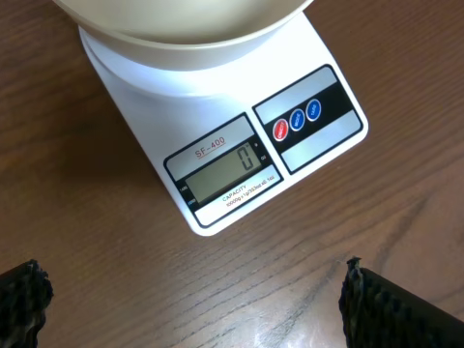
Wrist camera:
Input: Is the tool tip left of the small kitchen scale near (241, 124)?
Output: yes
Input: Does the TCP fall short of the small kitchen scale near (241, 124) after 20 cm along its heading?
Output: no
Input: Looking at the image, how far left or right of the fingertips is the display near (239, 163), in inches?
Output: right by 1.1 in
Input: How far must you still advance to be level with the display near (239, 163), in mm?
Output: 127 mm
